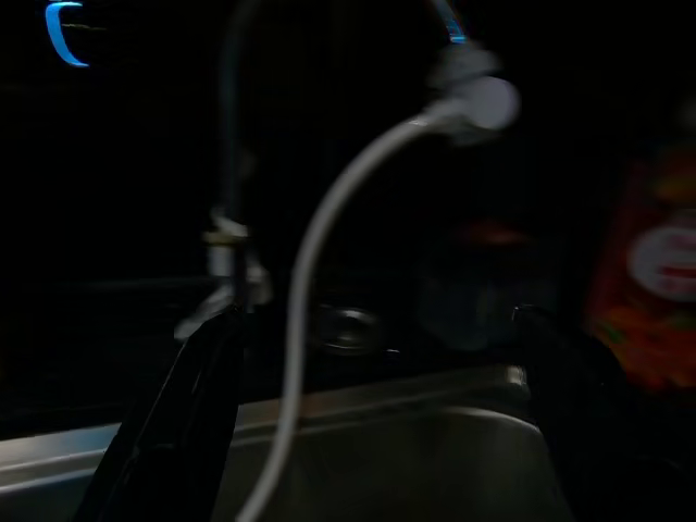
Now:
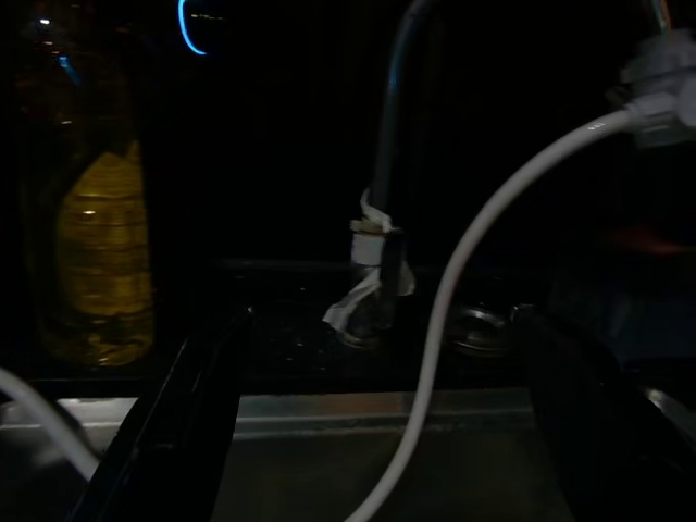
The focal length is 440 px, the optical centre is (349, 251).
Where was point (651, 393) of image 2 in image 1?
[511, 370]
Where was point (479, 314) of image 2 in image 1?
[352, 314]
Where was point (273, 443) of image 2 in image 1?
hidden
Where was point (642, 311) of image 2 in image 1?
[494, 296]
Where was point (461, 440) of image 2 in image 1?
[334, 439]
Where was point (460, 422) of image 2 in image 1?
[332, 421]
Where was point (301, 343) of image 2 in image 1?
[168, 361]
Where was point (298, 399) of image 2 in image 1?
hidden
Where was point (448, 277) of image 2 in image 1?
[297, 281]
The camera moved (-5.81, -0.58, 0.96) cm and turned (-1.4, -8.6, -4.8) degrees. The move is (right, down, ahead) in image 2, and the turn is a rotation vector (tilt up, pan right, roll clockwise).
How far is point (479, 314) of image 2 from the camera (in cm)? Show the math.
Same point in image 1: (352, 314)
Lens distortion: small
With the camera's turn undone = (352, 314) rotated by (1.4, 8.6, 4.8) degrees = (414, 307)
Parallax in x = 414 - 479 = -65 px
Pixels from centre = 414 - 349 = 65 px
Depth = (focal length * move right - pixels from centre * move ahead) / parallax = (440 * (-5.81) - 65 * 0.96) / (-65) = (-2556.4 - 62.4) / (-65) = -2618.8 / (-65) = 40.3 cm
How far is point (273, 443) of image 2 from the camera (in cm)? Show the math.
Same point in image 1: hidden, so can't triangulate
Estimated depth ≈ 31.1 cm
